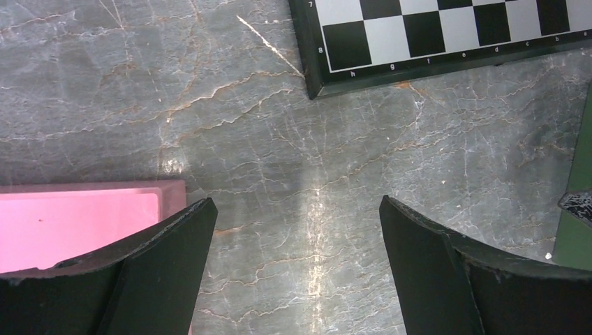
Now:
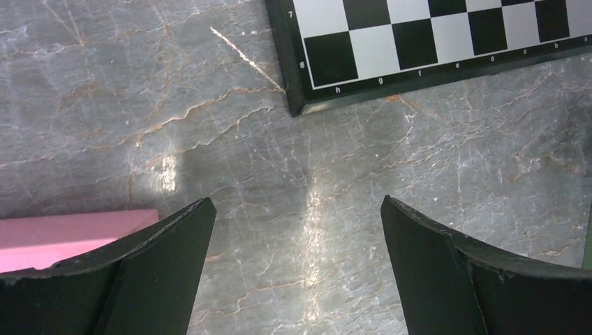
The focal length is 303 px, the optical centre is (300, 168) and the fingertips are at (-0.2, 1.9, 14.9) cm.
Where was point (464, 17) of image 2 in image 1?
[470, 11]
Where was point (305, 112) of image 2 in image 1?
[322, 93]
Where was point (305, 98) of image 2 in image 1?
[322, 81]
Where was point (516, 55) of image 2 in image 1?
[519, 47]
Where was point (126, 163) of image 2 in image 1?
[157, 137]
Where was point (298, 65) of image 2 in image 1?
[317, 50]
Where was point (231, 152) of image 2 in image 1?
[253, 130]
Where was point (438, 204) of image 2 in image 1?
[445, 186]
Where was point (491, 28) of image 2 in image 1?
[495, 21]
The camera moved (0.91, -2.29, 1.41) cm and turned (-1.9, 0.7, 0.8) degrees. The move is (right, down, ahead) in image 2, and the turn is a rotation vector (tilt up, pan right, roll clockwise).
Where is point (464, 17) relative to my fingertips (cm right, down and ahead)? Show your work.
Same point in image 1: (470, 11)
Lens distortion: small
Without the rotation = (470, 11) rotated by (1.9, -0.7, -0.8) degrees = (466, -3)
Disparity in y = -3 − 17 = -20 px
Pixels from centre = -3 − 168 = -171 px
Depth = (focal length × move down − pixels from centre × move ahead) ÷ disparity = (303 × (-2.29) − (-171) × 1.41) ÷ (-20) = (-693.87 − (-241.11)) ÷ (-20) = -452.76 ÷ (-20) = 22.6 cm
Right of the camera ≈ 12.4 cm
Down from the camera ≈ -11.4 cm
Offset = (right, down, depth) − fingertips = (12.4, -11.4, 22.6) − (-0.2, 1.9, 14.9) = (12.6, -13.3, 7.7) cm
Between the fingers? no
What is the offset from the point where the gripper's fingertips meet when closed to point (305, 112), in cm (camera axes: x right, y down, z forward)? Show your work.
Same point in image 1: (322, 93)
Lens distortion: small
Without the rotation = (322, 93) rotated by (1.9, -0.7, -0.8) degrees = (317, 82)
Disparity in y = 82 − 112 = -30 px
Pixels from centre = 82 − 168 = -86 px
Depth = (focal length × move down − pixels from centre × move ahead) ÷ disparity = (303 × (-2.29) − (-86) × 1.41) ÷ (-30) = (-693.87 − (-121.26)) ÷ (-30) = -572.61 ÷ (-30) = 19.1 cm
Right of the camera = (x − centre x) × depth ÷ focal length = (305 − 300) × 19.1 ÷ 303 = 0.3 cm
Down from the camera = (y − centre y) × depth ÷ focal length = (112 − 168) × 19.1 ÷ 303 = -3.5 cm
Offset = (right, down, depth) − fingertips = (0.3, -3.5, 19.1) − (-0.2, 1.9, 14.9) = (0.5, -5.4, 4.2) cm
Between the fingers? no
